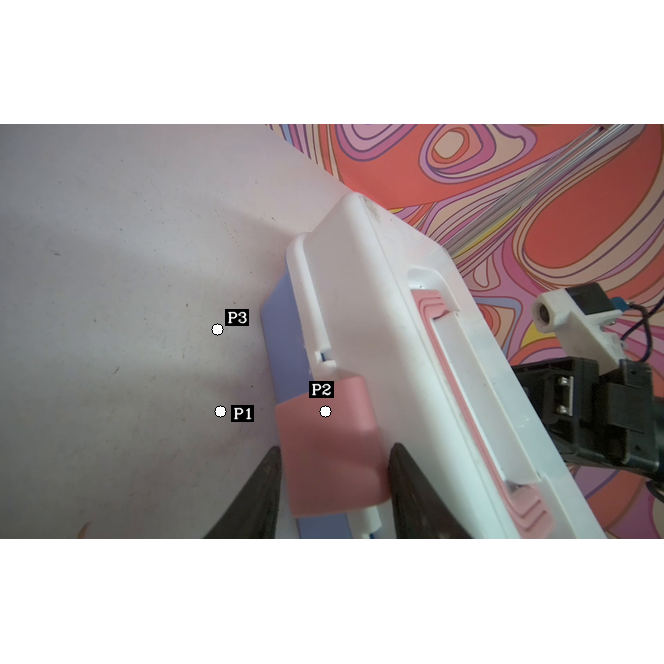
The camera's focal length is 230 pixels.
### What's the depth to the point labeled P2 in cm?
10.1

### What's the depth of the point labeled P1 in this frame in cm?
15.6

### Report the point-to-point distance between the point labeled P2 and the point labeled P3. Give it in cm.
12.1

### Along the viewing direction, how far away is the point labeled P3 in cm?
17.9

